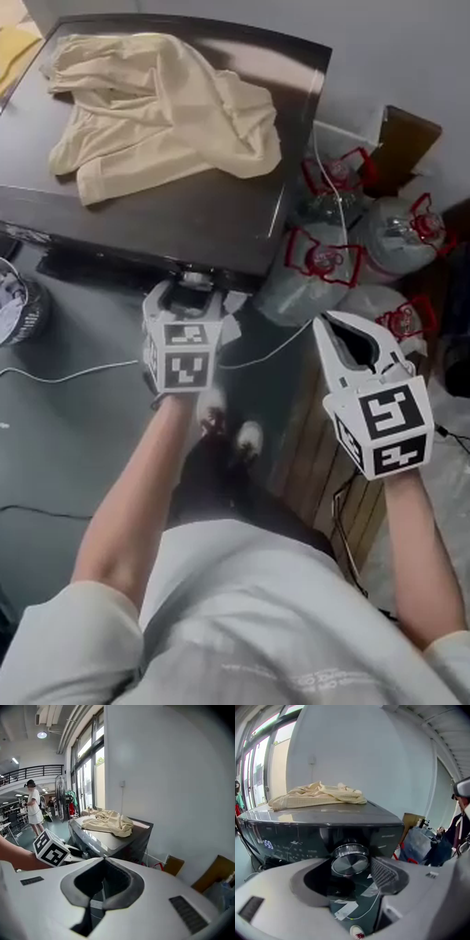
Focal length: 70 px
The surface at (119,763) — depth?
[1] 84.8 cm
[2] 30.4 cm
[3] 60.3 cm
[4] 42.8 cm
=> [1]
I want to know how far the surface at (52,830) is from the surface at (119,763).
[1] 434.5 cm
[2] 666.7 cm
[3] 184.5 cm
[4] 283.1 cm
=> [4]
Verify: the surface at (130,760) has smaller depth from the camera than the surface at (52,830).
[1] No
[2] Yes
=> [2]
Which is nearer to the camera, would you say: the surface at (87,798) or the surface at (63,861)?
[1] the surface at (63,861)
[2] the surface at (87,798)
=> [1]
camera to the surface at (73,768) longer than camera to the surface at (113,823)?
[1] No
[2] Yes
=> [2]
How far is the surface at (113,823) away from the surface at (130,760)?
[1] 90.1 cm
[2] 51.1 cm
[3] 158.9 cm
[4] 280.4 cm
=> [1]
